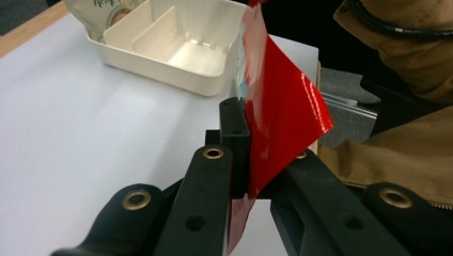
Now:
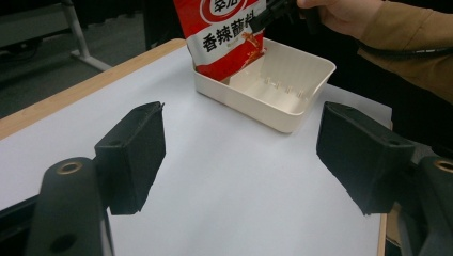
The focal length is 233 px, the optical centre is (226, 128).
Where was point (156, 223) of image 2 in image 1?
[71, 233]
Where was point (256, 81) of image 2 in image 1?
[174, 40]
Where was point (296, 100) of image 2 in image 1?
[220, 57]
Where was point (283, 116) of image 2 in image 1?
[203, 79]
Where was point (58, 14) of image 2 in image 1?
out of view
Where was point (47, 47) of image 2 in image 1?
out of view
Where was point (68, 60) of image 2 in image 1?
out of view
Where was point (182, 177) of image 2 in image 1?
[96, 172]
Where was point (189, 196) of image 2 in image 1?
[108, 192]
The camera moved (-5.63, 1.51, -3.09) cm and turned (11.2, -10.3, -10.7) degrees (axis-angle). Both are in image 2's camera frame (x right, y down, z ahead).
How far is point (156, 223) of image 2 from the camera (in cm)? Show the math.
Match in image 1: (71, 233)
Lens distortion: small
With the camera's turn undone = (71, 233) rotated by (-11.2, 10.3, 10.7) degrees = (94, 250)
Shift in x = 94 - 156 = -62 px
Pixels from centre = 94 - 226 = -132 px
Depth = (focal length * move right - pixels from centre * move ahead) / shift = (233 * (-5.63) - (-132) * (-3.09)) / (-62) = (-1311.79 - 407.88) / (-62) = -1719.67 / (-62) = 27.7 cm
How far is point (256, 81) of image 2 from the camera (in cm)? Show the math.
Match in image 1: (174, 40)
Lens distortion: small
With the camera's turn undone = (174, 40) rotated by (-11.2, 10.3, 10.7) degrees = (230, 86)
Shift in x = 230 - 256 = -26 px
Pixels from centre = 230 - 226 = 4 px
Depth = (focal length * move right - pixels from centre * move ahead) / shift = (233 * (-5.63) - 4 * (-3.09)) / (-26) = (-1311.79 - (-12.36)) / (-26) = -1299.43 / (-26) = 50.0 cm
